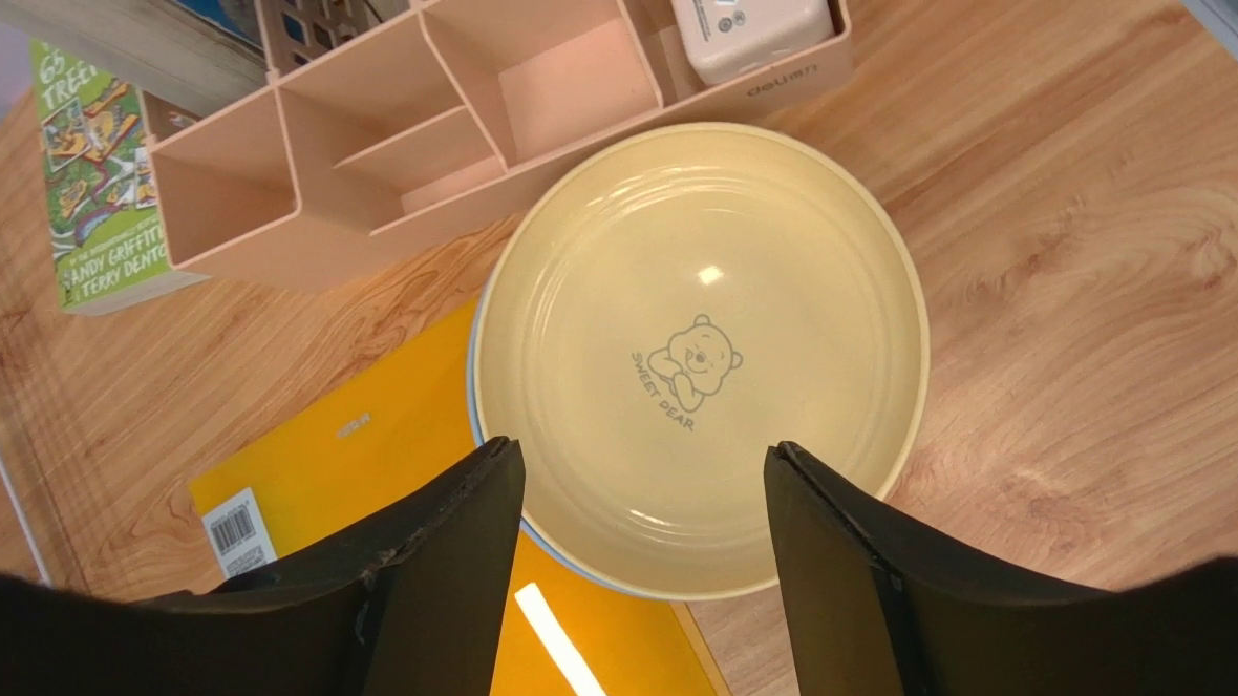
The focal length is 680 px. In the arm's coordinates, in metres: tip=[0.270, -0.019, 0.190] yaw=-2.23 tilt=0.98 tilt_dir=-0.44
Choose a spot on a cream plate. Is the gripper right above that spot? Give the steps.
Cream plate: pixel (703, 327)
Going straight down, the gripper lands at: (751, 435)
Error right in the image ≈ -0.020 m
Error up in the image ≈ 0.049 m
Image right, in the arm's axes = (cos(yaw), sin(yaw)) = (cos(-2.23), sin(-2.23)) = (-0.612, -0.790)
Image up, in the arm's axes = (-sin(yaw), cos(yaw)) = (0.790, -0.612)
Move = error right × image right + error up × image up = -0.020 × (-0.612, -0.790) + 0.049 × (0.790, -0.612) = (0.051, -0.014) m
Target = tip + move = (0.270, -0.019) + (0.051, -0.014) = (0.321, -0.033) m
Length of the move = √(0.051² + (-0.014)²) = 0.053 m
Lined up (within 0.02 m)? 0.053 ≥ 0.02, so no
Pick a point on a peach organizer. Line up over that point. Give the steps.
Peach organizer: pixel (451, 143)
Going straight down, the gripper lands at: (751, 435)
Error right in the image ≈ -0.141 m
Error up in the image ≈ 0.143 m
Image right, in the arm's axes = (cos(yaw), sin(yaw)) = (cos(-2.23), sin(-2.23)) = (-0.612, -0.790)
Image up, in the arm's axes = (-sin(yaw), cos(yaw)) = (0.790, -0.612)
Move = error right × image right + error up × image up = -0.141 × (-0.612, -0.790) + 0.143 × (0.790, -0.612) = (0.199, 0.024) m
Target = tip + move = (0.270, -0.019) + (0.199, 0.024) = (0.469, 0.005) m
Length of the move = √(0.199² + 0.024²) = 0.200 m
Lined up before the move (within 0.02 m)? 0.200 ≥ 0.02, so no
